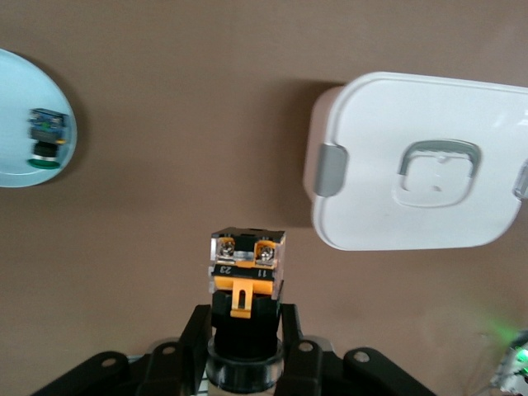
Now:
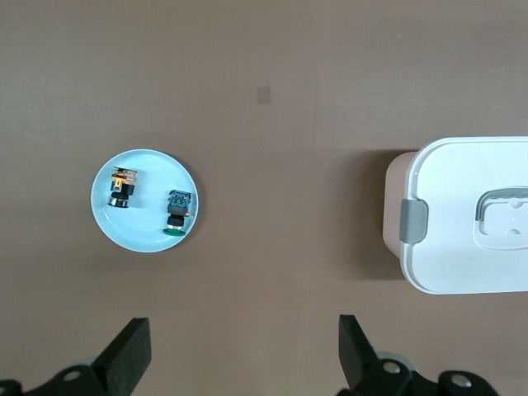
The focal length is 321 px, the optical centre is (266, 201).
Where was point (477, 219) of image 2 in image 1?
[399, 172]
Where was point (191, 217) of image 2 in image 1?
[68, 145]
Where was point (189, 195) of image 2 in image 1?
[61, 116]
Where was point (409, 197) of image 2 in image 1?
[328, 142]
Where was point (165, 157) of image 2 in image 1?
[21, 61]
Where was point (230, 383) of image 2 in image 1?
[131, 328]
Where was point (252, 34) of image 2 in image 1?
out of view
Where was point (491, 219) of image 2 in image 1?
[414, 173]
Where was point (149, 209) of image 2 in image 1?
[6, 131]
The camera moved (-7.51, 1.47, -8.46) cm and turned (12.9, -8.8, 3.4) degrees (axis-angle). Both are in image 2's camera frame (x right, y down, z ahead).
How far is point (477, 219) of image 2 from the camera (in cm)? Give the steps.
Same point in image 1: (399, 172)
Lens distortion: small
Corrected for the turn = (399, 172) rotated by (-12.9, 8.8, -3.4) degrees = (462, 235)
Parallax in y = 235 - 219 = 16 px
Pixels from centre = 235 - 201 = 34 px
Depth = (focal length * move down - pixels from centre * move ahead) / parallax = (321 * 1.47 - 34 * (-8.46)) / 16 = (471.87 - (-287.64)) / 16 = 759.51 / 16 = 47.5 cm
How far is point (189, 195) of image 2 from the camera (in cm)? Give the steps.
Same point in image 1: (61, 116)
Lens distortion: small
Corrected for the turn = (61, 116) rotated by (-12.9, 8.8, -3.4) degrees = (127, 203)
Parallax in x = 127 - 189 = -62 px
Pixels from centre = 127 - 266 = -139 px
Depth = (focal length * move right - pixels from centre * move ahead) / parallax = (321 * (-7.51) - (-139) * (-8.46)) / (-62) = (-2410.71 - 1175.94) / (-62) = -3586.65 / (-62) = 57.8 cm
